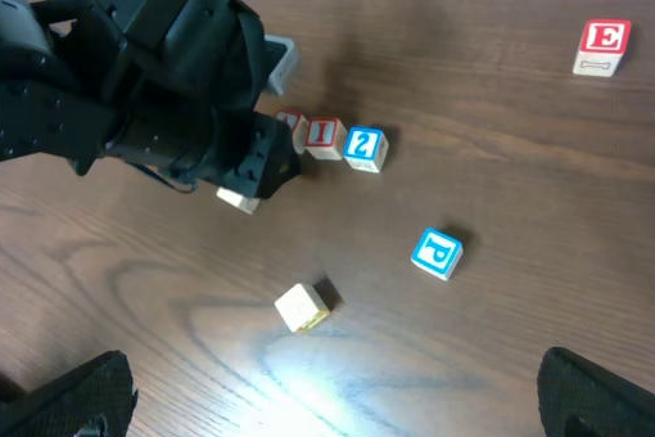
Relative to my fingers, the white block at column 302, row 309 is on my left.
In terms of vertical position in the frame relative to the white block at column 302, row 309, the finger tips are further down.
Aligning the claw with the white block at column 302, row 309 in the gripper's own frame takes 2.3 centimetres left and 13.6 centimetres down.
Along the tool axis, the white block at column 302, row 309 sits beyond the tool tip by 22.0 centimetres.
